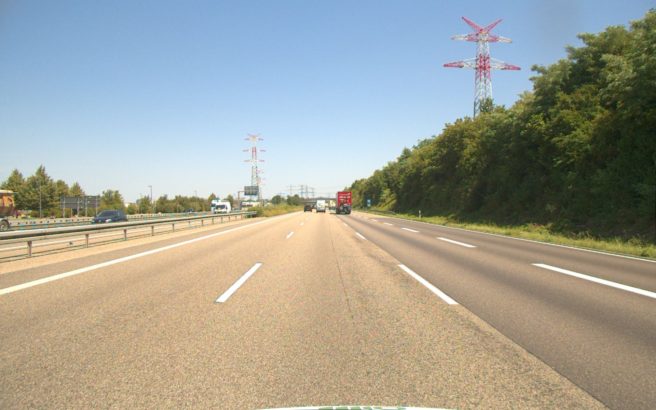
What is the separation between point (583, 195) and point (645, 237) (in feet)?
30.6

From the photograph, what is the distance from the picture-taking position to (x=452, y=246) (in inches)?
857

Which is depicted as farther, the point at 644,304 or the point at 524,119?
the point at 524,119

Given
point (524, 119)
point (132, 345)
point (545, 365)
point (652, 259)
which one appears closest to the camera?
point (545, 365)

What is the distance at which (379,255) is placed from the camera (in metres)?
18.0

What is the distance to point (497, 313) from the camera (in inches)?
317

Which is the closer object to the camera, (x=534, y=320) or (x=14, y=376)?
(x=14, y=376)

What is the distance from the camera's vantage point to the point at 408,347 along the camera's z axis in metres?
6.15

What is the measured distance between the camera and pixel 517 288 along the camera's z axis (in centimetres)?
1063

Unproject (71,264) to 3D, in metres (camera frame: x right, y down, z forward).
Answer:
(-6.80, 1.57, 14.33)

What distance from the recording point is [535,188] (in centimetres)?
3857

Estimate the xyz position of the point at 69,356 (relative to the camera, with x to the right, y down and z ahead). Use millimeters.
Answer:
(-2716, 1525, 5685)

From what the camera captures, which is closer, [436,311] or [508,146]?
[436,311]

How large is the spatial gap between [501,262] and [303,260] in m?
5.64

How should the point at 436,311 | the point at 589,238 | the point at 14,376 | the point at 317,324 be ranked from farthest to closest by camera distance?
1. the point at 589,238
2. the point at 436,311
3. the point at 317,324
4. the point at 14,376

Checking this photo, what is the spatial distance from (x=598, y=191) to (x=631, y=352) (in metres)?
25.0

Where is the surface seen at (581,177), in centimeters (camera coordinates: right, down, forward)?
(1432, -134, 3183)

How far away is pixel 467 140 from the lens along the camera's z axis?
59.8 meters

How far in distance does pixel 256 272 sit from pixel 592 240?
570 inches

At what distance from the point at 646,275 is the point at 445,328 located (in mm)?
7814

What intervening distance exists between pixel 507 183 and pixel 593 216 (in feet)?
49.8

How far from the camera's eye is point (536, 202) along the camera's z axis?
38168mm

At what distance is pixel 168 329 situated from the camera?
7.03 metres
